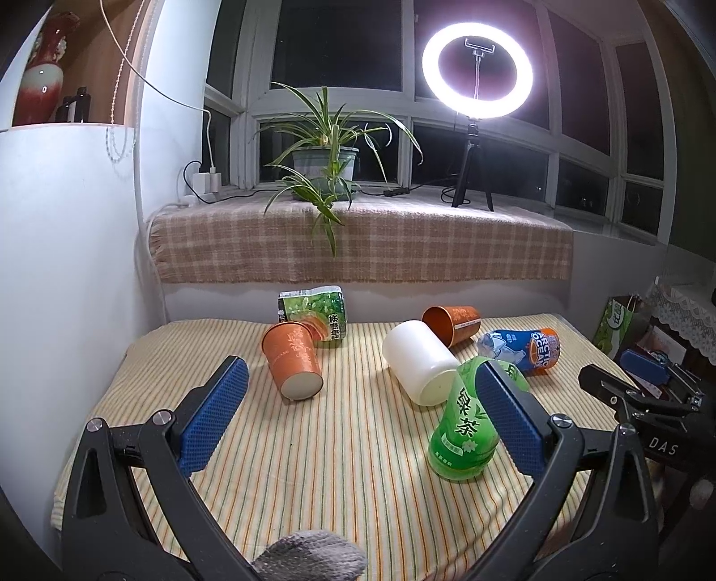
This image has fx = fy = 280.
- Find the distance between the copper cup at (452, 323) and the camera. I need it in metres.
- 0.380 m.
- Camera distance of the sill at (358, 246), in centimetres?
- 47.8 cm.
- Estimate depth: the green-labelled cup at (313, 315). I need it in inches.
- 15.2 in.
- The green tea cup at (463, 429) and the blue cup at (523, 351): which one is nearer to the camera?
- The green tea cup.
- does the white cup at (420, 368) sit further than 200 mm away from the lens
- Yes.
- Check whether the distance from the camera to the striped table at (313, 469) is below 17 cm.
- No.
